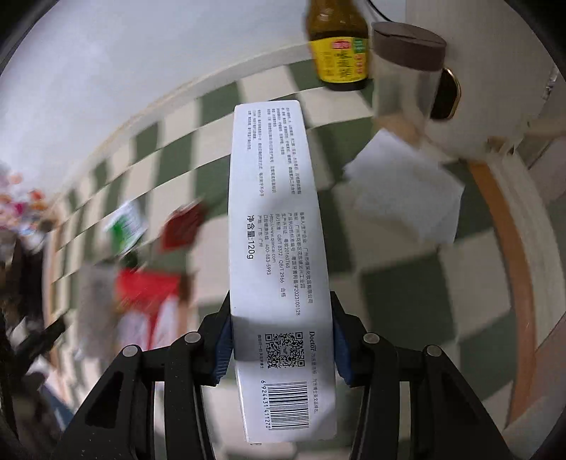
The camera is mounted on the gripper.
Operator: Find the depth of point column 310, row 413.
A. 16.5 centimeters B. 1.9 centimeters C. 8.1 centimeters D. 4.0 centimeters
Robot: C. 8.1 centimeters
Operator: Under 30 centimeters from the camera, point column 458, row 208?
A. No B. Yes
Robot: B. Yes
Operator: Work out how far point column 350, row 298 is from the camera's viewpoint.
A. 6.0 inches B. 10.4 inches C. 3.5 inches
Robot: A. 6.0 inches
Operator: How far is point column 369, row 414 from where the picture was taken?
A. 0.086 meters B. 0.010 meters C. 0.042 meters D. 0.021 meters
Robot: C. 0.042 meters
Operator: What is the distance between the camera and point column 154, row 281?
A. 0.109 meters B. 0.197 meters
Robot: B. 0.197 meters
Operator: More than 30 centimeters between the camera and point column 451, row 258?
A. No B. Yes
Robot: A. No
